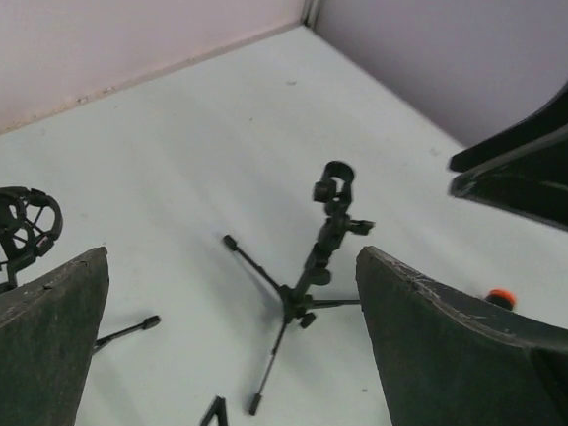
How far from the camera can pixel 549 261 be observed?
2.116 ft

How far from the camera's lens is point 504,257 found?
63.3 cm

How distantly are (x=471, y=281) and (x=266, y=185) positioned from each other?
1.004 ft

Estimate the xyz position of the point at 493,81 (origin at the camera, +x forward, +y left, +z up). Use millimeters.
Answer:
(731, -341, 217)

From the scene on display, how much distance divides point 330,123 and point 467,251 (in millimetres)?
290

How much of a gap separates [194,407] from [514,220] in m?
0.537

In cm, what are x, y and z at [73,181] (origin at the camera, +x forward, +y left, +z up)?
(55.8, 29.2, 4.3)

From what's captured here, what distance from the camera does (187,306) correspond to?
49.4 cm

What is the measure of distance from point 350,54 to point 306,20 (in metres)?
0.125

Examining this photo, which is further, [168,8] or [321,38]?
[321,38]

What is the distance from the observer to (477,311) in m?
0.094

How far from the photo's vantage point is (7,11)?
1.625 ft

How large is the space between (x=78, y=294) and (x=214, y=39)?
0.762m

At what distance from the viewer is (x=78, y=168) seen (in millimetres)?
573

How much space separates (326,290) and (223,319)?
137 mm

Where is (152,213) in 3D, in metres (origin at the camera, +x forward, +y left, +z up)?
(0.556, 0.178, -0.001)

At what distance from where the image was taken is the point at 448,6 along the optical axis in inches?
28.52

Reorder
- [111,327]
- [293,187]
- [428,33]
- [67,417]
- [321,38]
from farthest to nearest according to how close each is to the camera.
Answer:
[321,38]
[428,33]
[293,187]
[111,327]
[67,417]

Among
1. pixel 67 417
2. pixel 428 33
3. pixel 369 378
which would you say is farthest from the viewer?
pixel 428 33

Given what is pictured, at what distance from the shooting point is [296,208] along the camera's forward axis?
60.9cm

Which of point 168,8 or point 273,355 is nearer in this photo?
point 273,355

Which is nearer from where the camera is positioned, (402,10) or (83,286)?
(83,286)

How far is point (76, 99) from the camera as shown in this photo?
0.654 m
